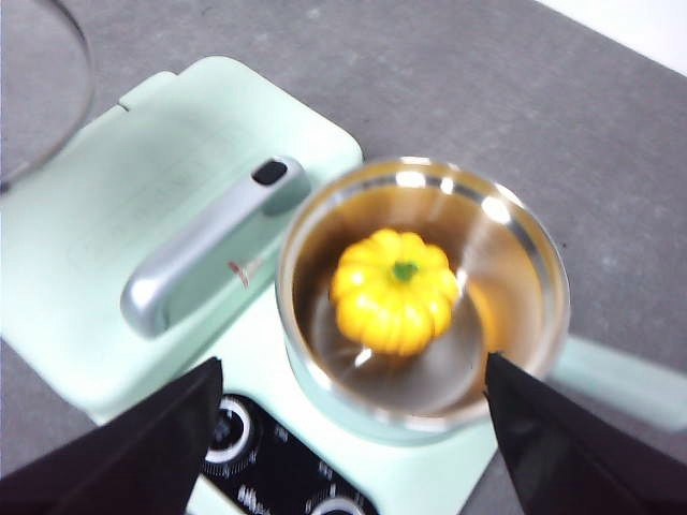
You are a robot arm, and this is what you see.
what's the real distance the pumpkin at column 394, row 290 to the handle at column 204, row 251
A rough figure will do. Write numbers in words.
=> Eleven centimetres.
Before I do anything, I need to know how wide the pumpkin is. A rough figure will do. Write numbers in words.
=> Eight centimetres.
